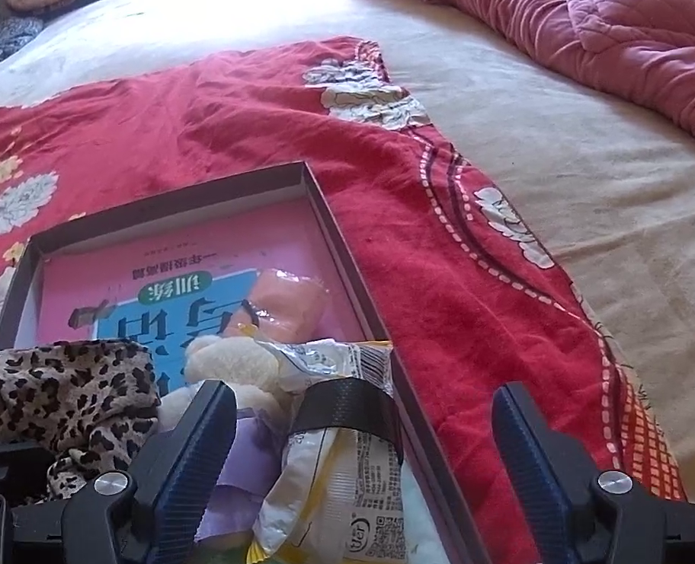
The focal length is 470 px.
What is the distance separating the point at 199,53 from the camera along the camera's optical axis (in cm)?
66.4

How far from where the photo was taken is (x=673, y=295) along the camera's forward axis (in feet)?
0.836

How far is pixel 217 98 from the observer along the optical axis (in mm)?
475

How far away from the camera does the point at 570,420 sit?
0.198 m

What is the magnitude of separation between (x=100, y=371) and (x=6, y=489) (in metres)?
0.059

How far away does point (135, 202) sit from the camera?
316mm

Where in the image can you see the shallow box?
[335, 250]

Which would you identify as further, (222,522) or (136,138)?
(136,138)

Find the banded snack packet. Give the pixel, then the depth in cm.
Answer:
(338, 476), 13.4 cm

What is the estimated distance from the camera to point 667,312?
0.808ft

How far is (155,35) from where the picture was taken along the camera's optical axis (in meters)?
0.812

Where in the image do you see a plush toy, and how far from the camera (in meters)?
[232, 361], 0.189 meters

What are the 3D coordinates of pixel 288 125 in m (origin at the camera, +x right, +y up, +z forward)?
(-0.054, 0.140, 0.403)

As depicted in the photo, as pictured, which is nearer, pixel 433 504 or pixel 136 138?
pixel 433 504

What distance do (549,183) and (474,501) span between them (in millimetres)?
259

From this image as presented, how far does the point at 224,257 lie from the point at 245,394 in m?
0.156

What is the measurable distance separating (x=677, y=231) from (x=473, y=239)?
17.4cm

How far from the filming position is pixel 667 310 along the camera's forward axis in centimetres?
24.7

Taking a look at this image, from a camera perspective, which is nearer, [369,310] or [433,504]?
[433,504]

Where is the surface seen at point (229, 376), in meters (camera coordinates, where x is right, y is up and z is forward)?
(-0.047, -0.038, 0.183)
